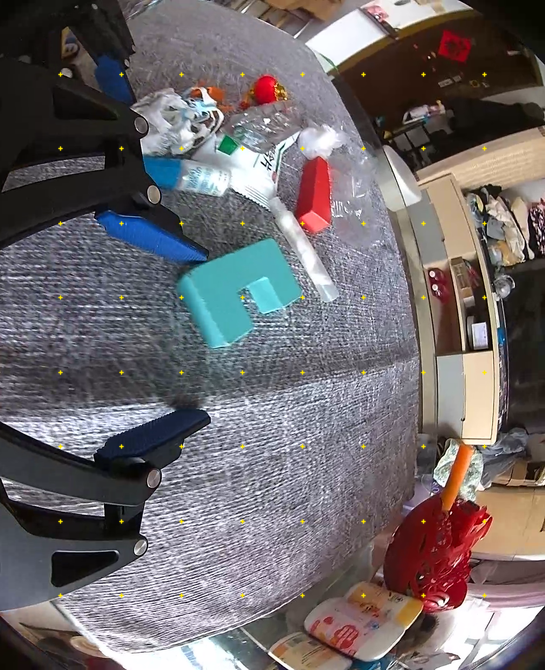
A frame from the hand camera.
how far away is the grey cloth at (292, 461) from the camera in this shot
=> 15.5 cm
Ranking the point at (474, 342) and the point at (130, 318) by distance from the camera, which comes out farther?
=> the point at (474, 342)
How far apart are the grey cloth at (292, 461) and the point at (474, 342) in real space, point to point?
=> 134.4 cm
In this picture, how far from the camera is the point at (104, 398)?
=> 9.4 cm
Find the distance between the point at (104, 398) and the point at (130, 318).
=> 3.9 cm
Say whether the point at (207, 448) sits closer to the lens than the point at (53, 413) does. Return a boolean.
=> false
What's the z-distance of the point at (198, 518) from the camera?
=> 11.1 cm
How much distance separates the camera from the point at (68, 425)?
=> 8.1 cm
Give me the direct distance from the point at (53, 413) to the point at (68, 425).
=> 0.9 cm
